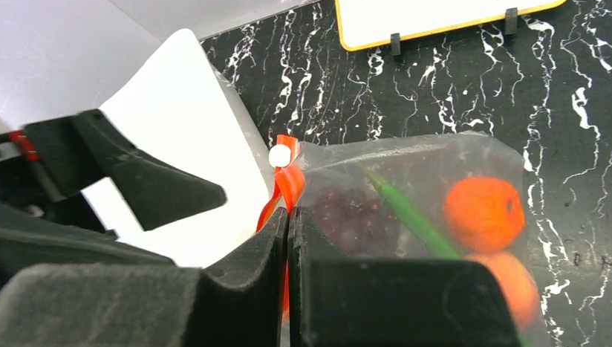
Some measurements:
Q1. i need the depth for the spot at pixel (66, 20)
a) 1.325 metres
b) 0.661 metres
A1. b) 0.661 metres

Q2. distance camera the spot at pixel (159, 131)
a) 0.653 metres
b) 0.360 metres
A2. a) 0.653 metres

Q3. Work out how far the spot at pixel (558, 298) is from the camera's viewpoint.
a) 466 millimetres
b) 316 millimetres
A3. b) 316 millimetres

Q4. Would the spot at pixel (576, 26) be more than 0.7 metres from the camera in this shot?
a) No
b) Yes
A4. a) No

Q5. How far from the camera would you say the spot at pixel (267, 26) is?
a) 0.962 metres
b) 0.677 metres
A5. b) 0.677 metres

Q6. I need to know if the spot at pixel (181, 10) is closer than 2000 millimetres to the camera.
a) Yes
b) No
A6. a) Yes

